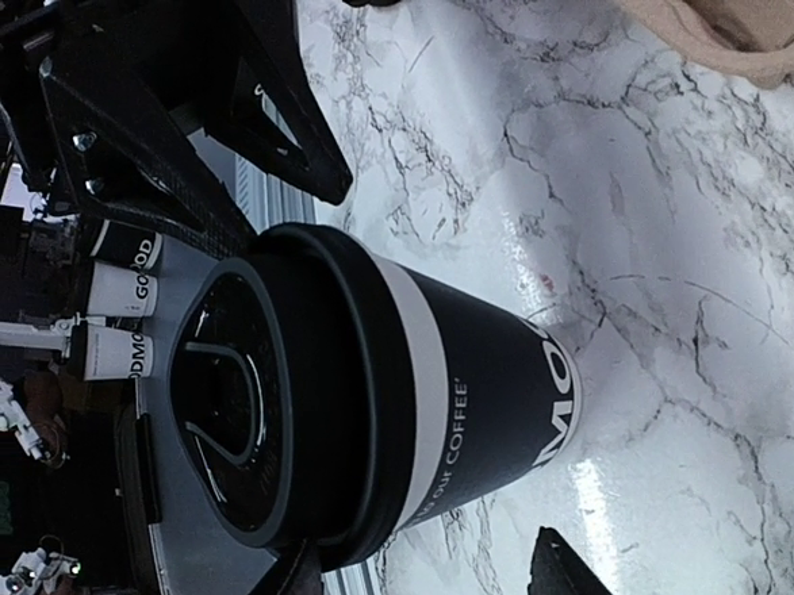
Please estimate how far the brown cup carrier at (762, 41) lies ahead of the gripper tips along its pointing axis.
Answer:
3.9 inches.
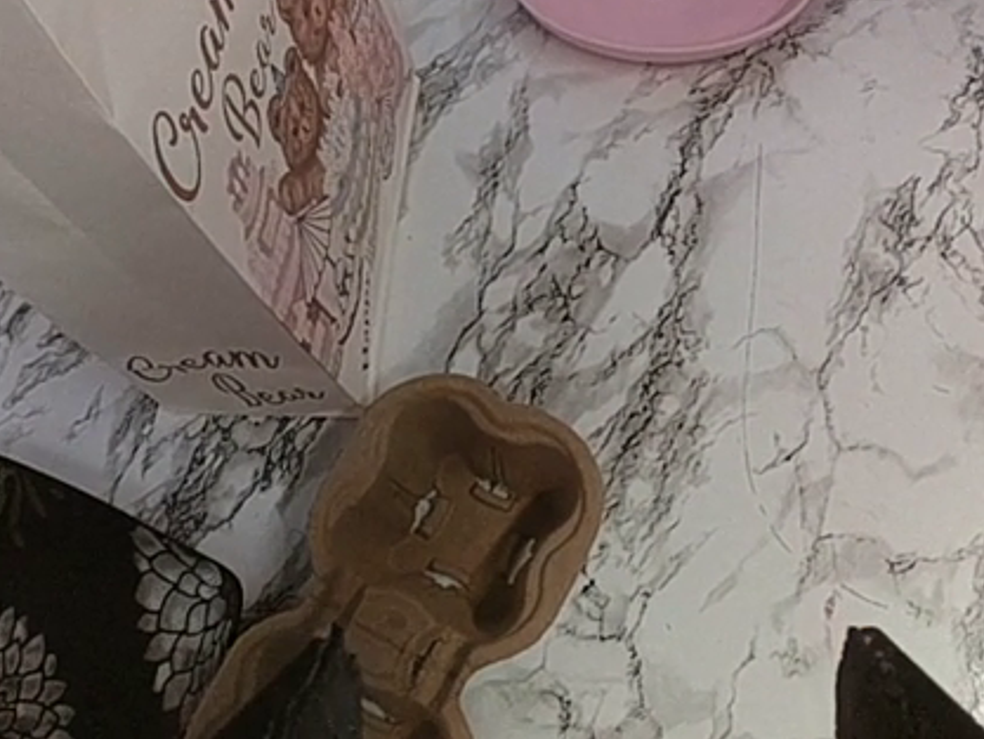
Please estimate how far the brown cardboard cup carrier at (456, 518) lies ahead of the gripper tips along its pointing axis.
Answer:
7.4 inches.
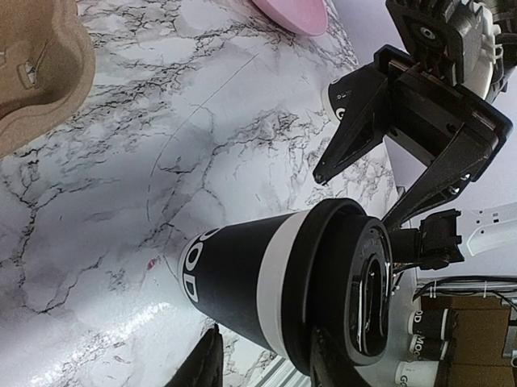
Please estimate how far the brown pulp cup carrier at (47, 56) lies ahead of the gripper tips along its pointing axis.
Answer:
2.7 inches.
